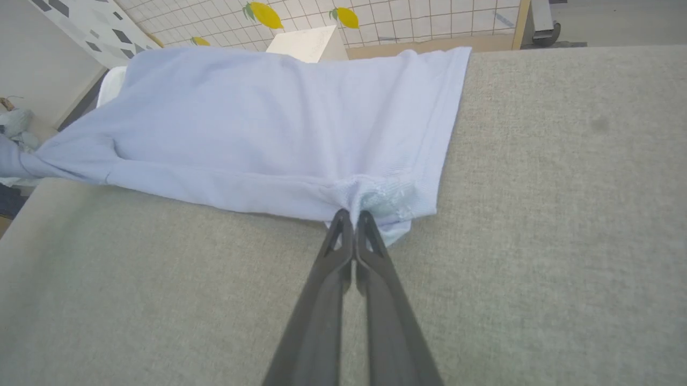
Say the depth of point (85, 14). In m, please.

0.999 m.

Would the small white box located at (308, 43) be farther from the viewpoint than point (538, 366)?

Yes.

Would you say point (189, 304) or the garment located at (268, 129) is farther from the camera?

The garment located at (268, 129).

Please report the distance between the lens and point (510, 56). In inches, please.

8.9 in.

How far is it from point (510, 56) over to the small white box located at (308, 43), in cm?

65.3 cm.

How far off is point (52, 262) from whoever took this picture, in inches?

11.0 in.

